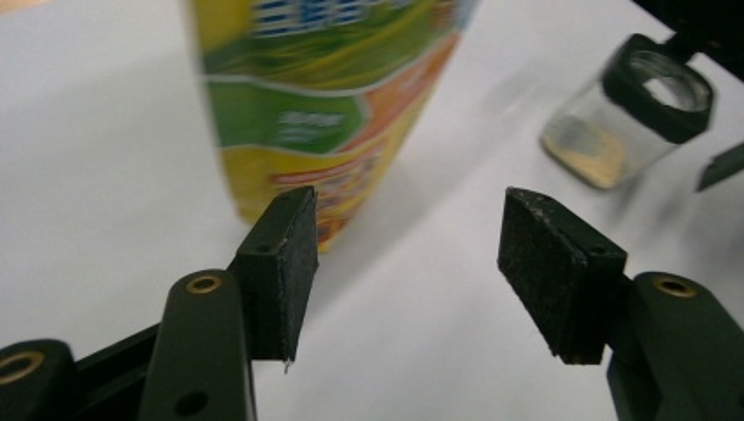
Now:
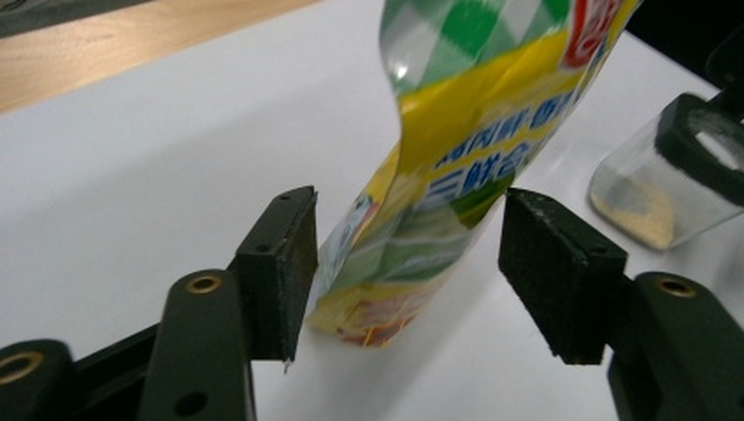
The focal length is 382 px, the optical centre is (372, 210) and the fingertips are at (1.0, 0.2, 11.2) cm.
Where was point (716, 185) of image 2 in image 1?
[658, 125]
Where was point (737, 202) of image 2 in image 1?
[674, 141]
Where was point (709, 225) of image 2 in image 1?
[648, 162]
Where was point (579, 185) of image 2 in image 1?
[534, 126]
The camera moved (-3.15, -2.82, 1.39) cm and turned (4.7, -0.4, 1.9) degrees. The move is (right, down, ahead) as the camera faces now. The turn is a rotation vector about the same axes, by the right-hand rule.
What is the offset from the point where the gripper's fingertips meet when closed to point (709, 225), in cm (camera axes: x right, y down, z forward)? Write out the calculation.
Same point in image 1: (648, 162)
Lens distortion: small
With the camera's turn undone = (648, 162) rotated by (-4.7, 0.4, -1.9) degrees = (649, 184)
Parallax in x = 649 − 709 = -60 px
Pixels from centre = 649 − 372 = 277 px
Depth = (focal length × move right − pixels from centre × move ahead) ÷ parallax = (382 × (-3.15) − 277 × 1.39) ÷ (-60) = (-1203.3 − 385.03) ÷ (-60) = -1588.33 ÷ (-60) = 26.5 cm
Right of the camera ≈ 23.7 cm
Down from the camera ≈ 1.0 cm
Offset = (right, down, depth) − fingertips = (23.7, 1.0, 26.5) − (1.0, 0.2, 11.2) = (22.7, 0.8, 15.3) cm
Between the fingers? no
